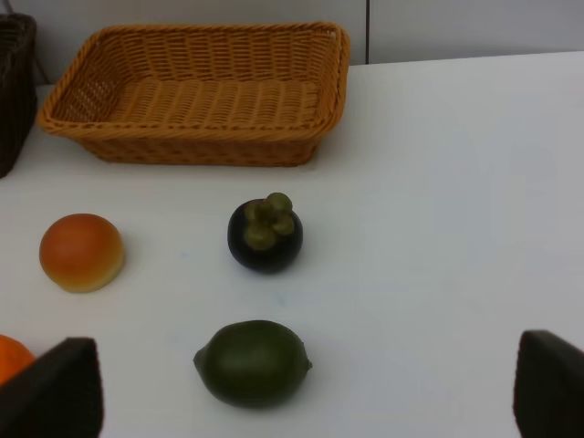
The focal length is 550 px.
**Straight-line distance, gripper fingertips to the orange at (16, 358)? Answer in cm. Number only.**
33.0

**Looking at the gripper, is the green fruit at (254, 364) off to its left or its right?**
left

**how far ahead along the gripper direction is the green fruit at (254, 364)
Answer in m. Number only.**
0.198

